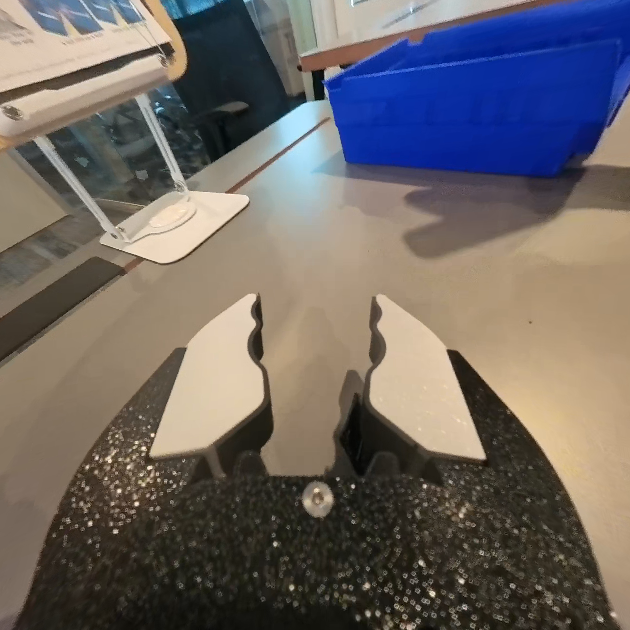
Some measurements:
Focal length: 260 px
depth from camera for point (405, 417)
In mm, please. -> 69 millimeters
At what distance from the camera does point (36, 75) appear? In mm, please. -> 257 millimeters
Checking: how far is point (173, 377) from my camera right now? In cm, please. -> 8.0 centimeters
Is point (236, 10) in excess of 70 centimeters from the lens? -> yes
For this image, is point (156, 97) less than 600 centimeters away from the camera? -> yes
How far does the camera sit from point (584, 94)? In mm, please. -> 217 millimeters
